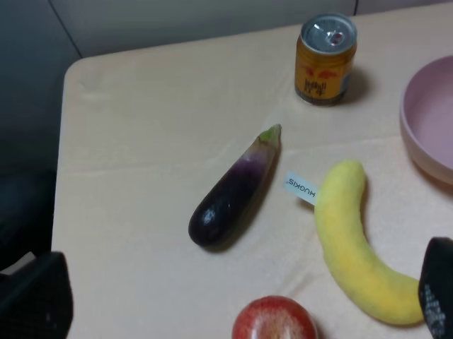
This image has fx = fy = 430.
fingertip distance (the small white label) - 30 cm
